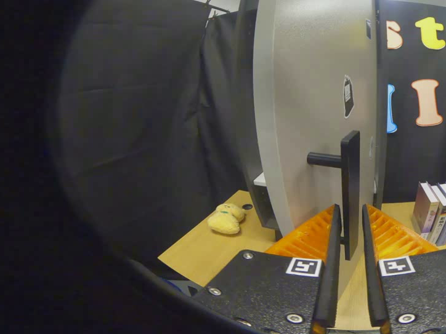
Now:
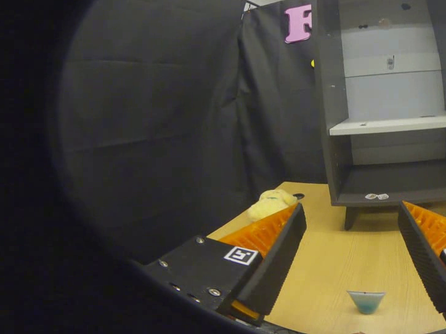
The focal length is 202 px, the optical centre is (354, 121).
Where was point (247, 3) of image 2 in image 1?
[212, 10]
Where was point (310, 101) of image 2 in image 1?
hidden
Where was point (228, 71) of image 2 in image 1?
[190, 85]
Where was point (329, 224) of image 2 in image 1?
[264, 235]
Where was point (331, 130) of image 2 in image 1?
[254, 180]
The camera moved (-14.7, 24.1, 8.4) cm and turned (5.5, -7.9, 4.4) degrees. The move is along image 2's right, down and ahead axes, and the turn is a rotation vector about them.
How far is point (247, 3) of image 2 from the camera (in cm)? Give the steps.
Same point in image 1: (212, 10)
Lens distortion: too large to triangulate
Depth ≈ 113.1 cm
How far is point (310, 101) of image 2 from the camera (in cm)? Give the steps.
Same point in image 1: hidden, so can't triangulate
Depth ≈ 100.2 cm
